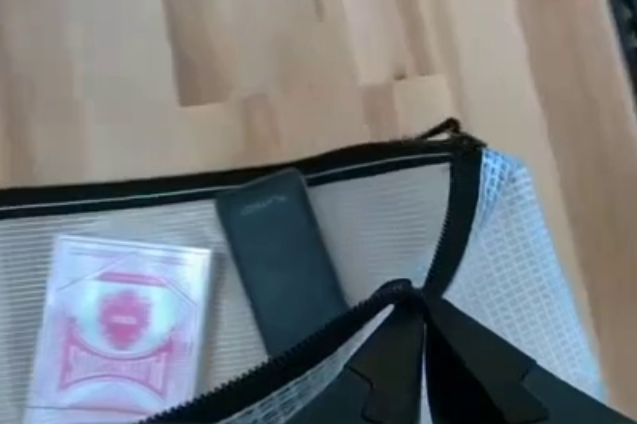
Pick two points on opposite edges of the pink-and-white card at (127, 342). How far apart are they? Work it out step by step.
Physical size ~ 6.9 cm
Edge pixels: (41, 333), (200, 351)
Size in pixels = sqrt((200 - 41)**2 + (351 - 333)**2) = 160 px
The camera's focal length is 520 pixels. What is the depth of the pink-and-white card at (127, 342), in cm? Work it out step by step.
Depth = focal length * physical size / size in pixels = 520 * 6.9 / 160 = 22.4 cm
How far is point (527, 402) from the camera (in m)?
0.064
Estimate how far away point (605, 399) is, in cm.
24.4
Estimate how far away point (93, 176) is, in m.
0.241
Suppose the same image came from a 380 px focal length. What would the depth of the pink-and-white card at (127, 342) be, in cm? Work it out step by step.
Depth = focal length * physical size / size in pixels = 380 * 6.9 / 160 = 16.4 cm
